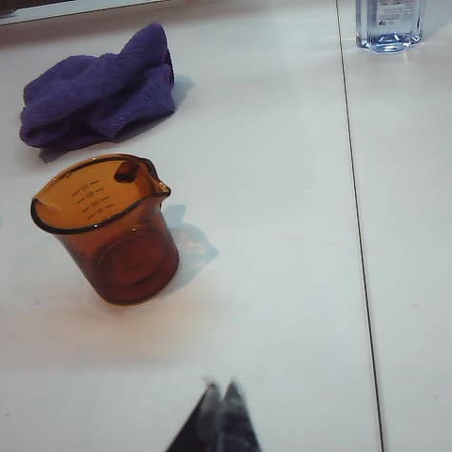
distance from fingertips to the purple cloth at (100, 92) (cm)	30.9
camera range to the small amber measuring cup (cm)	19.3
L/R offset from the gripper to the small amber measuring cup (cm; positive means right)	-6.4
